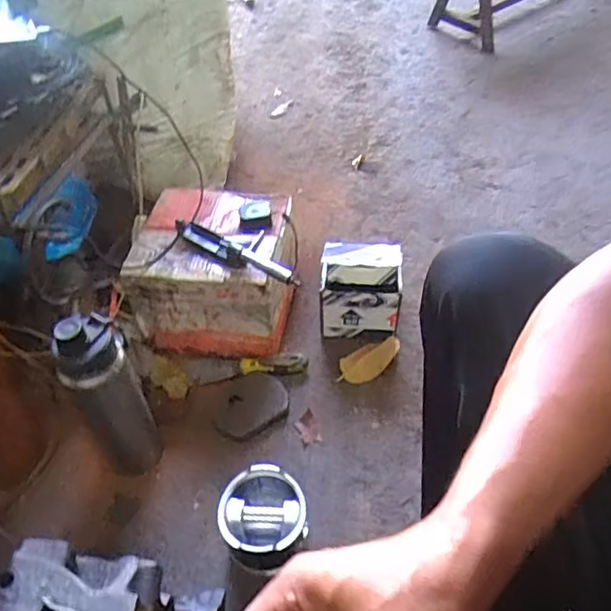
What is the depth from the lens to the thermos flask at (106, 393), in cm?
73.6
